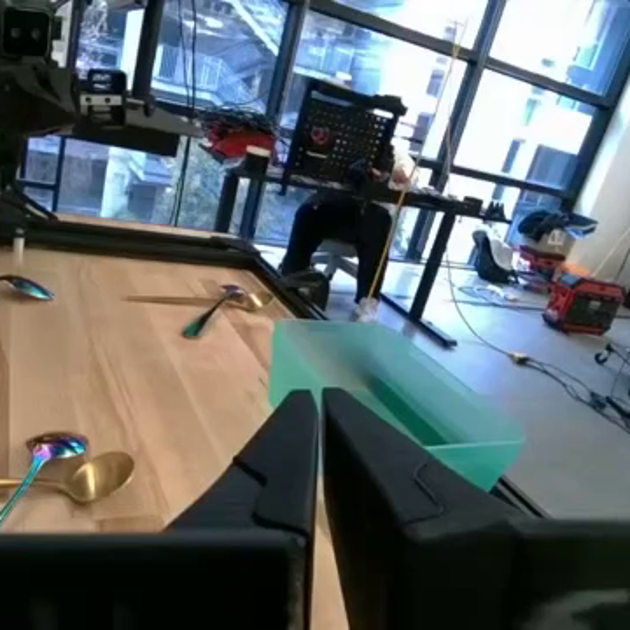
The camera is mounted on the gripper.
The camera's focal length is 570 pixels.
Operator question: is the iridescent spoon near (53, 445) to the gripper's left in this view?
yes
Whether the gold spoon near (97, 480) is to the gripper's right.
no
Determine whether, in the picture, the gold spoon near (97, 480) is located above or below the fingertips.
below
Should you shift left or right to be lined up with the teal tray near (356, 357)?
right
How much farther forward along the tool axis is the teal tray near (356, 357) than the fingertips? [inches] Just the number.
15.0
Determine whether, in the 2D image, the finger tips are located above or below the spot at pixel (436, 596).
above
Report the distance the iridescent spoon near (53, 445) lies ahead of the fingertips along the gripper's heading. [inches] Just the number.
8.0
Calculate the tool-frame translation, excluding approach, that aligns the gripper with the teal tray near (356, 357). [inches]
right: 2.9, then down: 6.5
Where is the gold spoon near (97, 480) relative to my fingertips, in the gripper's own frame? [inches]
left: 4.4, then down: 6.2, then forward: 7.4
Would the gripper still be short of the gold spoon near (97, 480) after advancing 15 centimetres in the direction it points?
yes
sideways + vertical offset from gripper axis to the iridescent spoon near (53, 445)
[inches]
left: 5.6, then down: 5.6
